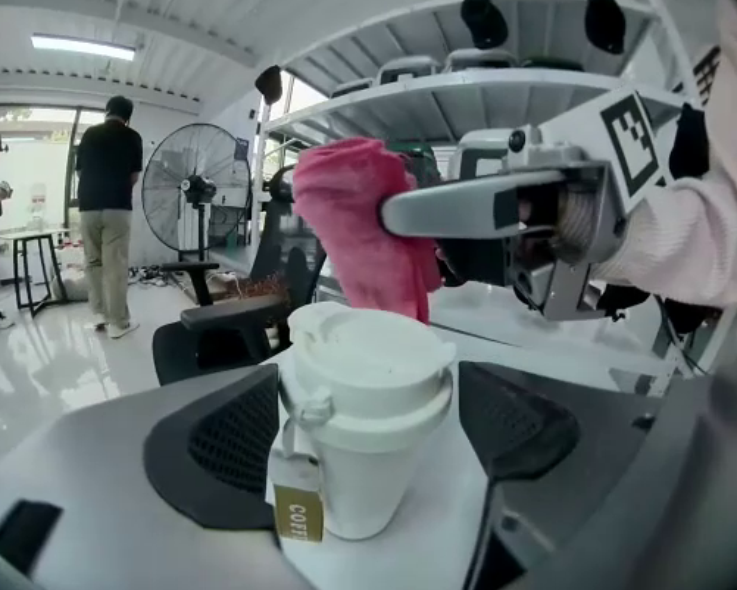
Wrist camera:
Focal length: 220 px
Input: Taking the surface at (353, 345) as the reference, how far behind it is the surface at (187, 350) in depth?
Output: approximately 49.9 cm
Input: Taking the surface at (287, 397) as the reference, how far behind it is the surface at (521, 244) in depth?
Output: approximately 6.0 cm
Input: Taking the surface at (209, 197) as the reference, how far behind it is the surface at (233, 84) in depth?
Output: approximately 85.2 cm
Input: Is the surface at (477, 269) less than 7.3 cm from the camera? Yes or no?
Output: no
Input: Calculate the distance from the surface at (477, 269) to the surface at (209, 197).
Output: approximately 154.4 cm
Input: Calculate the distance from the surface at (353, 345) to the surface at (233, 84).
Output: approximately 392.5 cm
